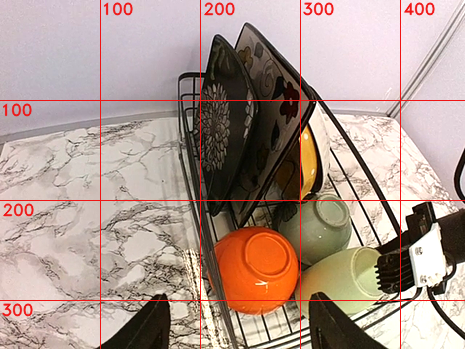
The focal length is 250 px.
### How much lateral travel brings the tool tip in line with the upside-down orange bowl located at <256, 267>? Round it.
2 centimetres right.

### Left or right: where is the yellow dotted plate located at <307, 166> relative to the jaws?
Right.

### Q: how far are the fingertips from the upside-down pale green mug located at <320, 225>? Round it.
24 centimetres.

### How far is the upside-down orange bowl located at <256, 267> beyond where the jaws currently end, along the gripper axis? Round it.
13 centimetres.

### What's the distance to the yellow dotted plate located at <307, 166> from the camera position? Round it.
27 centimetres.

